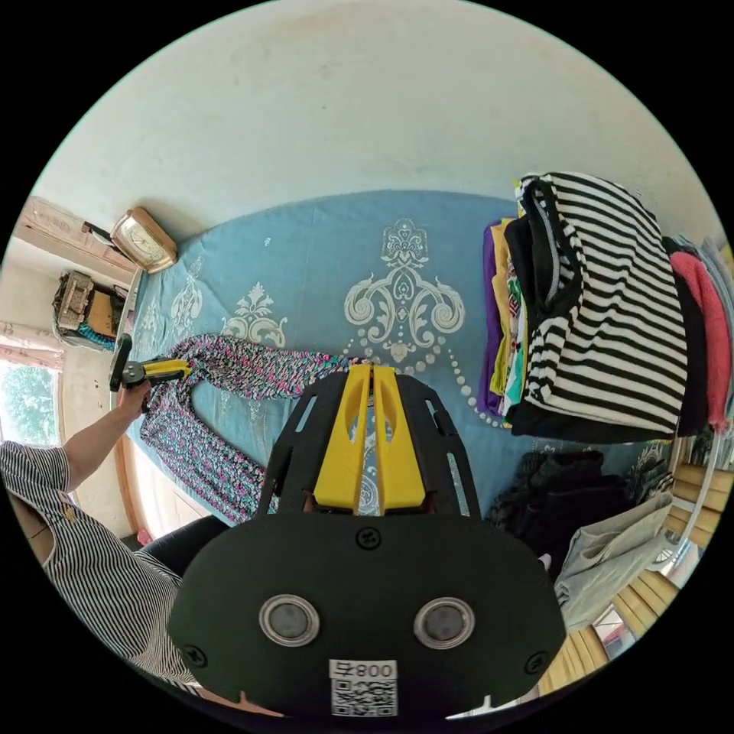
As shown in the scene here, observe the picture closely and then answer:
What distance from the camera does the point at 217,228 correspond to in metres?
0.530

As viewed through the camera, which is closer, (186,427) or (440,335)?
(440,335)

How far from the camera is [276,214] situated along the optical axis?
46.3 cm

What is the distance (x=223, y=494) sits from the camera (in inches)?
17.19

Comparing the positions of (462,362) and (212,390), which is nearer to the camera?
(462,362)

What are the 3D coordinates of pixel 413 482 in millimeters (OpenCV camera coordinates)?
(14, 35, 65)

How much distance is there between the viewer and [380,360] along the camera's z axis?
37.6 centimetres

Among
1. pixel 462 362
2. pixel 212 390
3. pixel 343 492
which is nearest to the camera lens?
pixel 343 492

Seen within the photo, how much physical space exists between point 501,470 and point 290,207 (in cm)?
76.6

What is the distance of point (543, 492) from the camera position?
0.754ft

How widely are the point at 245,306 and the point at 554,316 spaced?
1.903ft

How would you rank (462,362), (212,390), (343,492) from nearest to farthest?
(343,492) → (462,362) → (212,390)

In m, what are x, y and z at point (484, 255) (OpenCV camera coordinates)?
(0.211, -0.219, 0.329)

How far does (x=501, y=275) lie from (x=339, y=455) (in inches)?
14.17

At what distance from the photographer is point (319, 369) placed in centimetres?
38.4

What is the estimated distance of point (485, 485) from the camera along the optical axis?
1.037 ft

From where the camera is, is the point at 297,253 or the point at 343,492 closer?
the point at 343,492

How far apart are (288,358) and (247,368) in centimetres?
11.2

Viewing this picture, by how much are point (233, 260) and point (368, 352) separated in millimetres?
486

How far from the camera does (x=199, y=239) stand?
0.554m

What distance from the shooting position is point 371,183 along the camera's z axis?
1.276 ft

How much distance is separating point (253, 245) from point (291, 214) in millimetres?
132

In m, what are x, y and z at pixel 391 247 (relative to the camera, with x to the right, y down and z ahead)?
(0.042, -0.253, 0.386)
